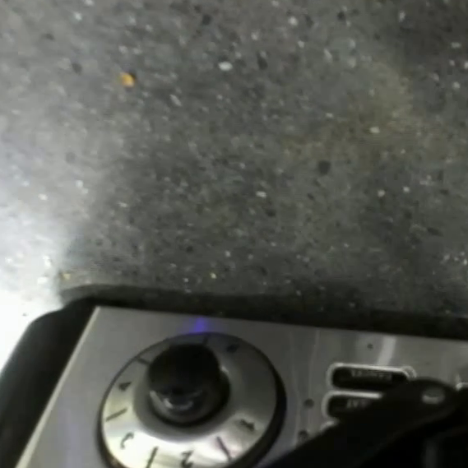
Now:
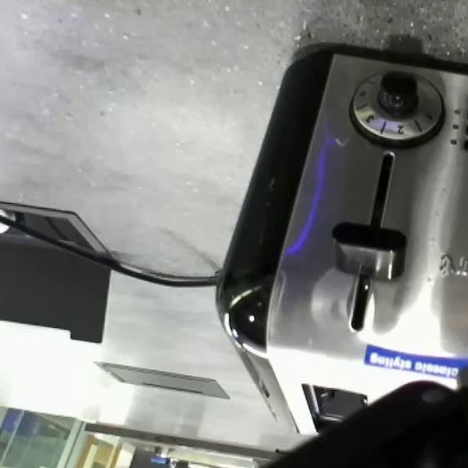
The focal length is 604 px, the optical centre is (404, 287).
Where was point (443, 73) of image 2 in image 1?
[287, 329]
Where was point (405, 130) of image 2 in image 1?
[197, 458]
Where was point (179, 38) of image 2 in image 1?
out of view
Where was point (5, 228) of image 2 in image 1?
out of view
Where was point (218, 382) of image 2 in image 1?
out of view
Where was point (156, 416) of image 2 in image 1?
out of view
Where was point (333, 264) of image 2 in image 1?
out of view
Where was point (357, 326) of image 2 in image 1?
out of view
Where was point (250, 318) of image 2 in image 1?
out of view
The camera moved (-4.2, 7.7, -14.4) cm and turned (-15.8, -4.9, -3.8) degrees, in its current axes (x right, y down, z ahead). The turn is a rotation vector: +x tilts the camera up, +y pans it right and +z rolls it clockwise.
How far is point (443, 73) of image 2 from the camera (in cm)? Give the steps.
Same point in image 1: (287, 329)
Lens distortion: small
Corrected for the turn = (287, 329) rotated by (15.8, 4.9, 3.8) degrees = (341, 155)
Shift in x = 341 − 443 = -102 px
Pixels from centre = 341 − 404 = -63 px
Depth = (focal length × move right − pixels from centre × move ahead) ÷ shift = (604 × (-4.2) − (-63) × (-14.4)) ÷ (-102) = (-2536.8 − 907.2) ÷ (-102) = -3444 ÷ (-102) = 33.8 cm
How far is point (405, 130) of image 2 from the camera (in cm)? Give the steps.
Same point in image 1: (197, 458)
Lens distortion: small
Corrected for the turn = (197, 458) rotated by (15.8, 4.9, 3.8) degrees = (255, 274)
Shift in x = 255 − 405 = -150 px
Pixels from centre = 255 − 404 = -149 px
Depth = (focal length × move right − pixels from centre × move ahead) ÷ shift = (604 × (-4.2) − (-149) × (-14.4)) ÷ (-150) = (-2536.8 − 2145.6) ÷ (-150) = -4682.4 ÷ (-150) = 31.2 cm
